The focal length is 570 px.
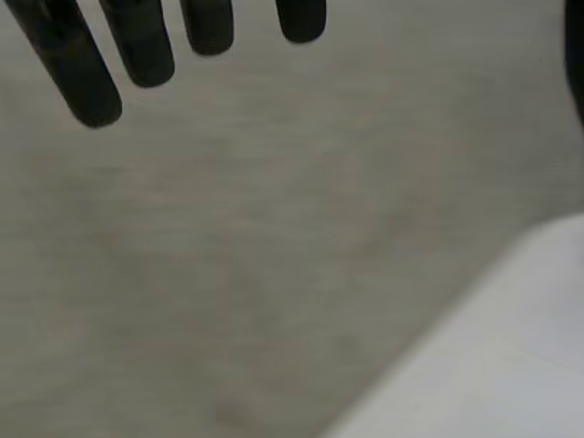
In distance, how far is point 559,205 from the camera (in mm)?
998

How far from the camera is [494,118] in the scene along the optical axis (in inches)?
38.17

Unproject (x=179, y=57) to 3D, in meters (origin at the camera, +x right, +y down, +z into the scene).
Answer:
(-0.144, -0.208, 0.743)

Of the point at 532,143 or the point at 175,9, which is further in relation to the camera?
the point at 532,143

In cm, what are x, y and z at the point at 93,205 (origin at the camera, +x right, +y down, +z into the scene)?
(-22.6, -1.5, 66.1)

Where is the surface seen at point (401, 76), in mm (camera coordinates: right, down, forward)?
(172, -225, 899)

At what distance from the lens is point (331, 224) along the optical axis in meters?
0.790

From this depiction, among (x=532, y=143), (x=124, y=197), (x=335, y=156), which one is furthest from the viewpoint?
(x=532, y=143)

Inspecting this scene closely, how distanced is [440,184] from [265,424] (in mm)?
449

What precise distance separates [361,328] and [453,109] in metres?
0.402

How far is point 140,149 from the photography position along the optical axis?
2.289 ft

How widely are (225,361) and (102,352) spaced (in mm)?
142

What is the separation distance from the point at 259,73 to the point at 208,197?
195 millimetres

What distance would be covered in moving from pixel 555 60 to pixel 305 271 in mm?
686

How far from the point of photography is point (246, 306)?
71.5 cm

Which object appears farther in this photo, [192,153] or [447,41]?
[447,41]

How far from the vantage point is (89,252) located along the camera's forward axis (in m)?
0.649

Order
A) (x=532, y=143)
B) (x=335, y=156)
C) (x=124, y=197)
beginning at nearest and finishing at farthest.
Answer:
(x=124, y=197), (x=335, y=156), (x=532, y=143)

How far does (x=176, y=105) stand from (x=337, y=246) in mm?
281

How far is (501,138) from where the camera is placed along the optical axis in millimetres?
967

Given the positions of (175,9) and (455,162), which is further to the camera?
(455,162)

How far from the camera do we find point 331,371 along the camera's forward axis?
74.6cm

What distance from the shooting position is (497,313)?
2.524ft
